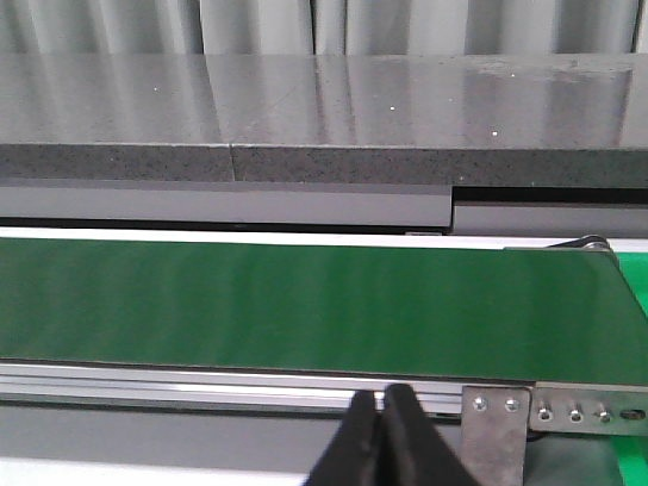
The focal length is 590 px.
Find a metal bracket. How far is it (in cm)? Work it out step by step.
Location: (493, 411)
Edge pixels: (463, 437), (526, 439)
Apparent size = sqrt((526 - 463)^2 + (439 - 437)^2) = 63 px
Actual size: about 3.2 cm
Depth = focal length * actual size / apparent size = 590 * 3.2 / 63 = 30.0 cm
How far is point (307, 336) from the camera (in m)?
0.33
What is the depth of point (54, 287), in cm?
38.3
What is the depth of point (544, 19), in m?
1.11
